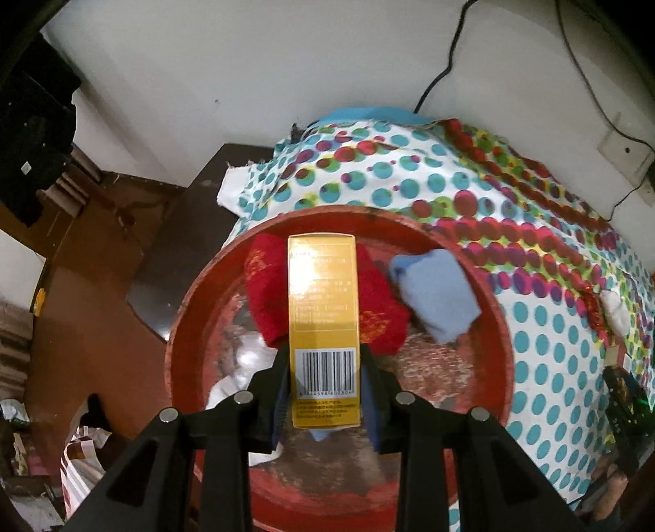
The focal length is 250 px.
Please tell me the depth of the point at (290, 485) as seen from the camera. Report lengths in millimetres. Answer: approximately 186 mm
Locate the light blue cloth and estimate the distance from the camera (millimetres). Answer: (433, 298), 191 mm
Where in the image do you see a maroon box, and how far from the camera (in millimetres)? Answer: I can't see the maroon box here.
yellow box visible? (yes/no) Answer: yes
